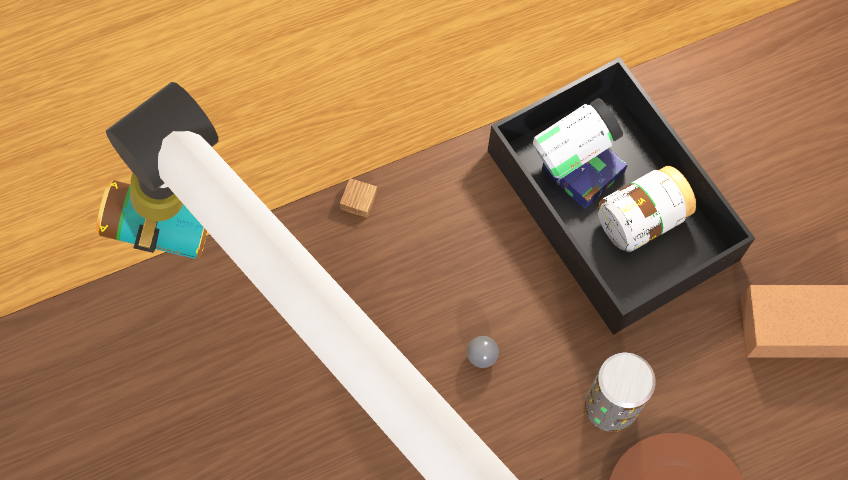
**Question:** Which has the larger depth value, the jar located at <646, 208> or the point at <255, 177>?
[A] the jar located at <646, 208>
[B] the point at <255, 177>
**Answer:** B

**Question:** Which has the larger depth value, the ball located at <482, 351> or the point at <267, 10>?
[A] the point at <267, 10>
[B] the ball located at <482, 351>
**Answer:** A

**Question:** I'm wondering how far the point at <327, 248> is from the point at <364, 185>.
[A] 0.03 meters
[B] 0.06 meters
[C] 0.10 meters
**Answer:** C

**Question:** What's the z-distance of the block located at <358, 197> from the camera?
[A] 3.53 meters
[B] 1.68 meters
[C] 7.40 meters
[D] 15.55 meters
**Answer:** B

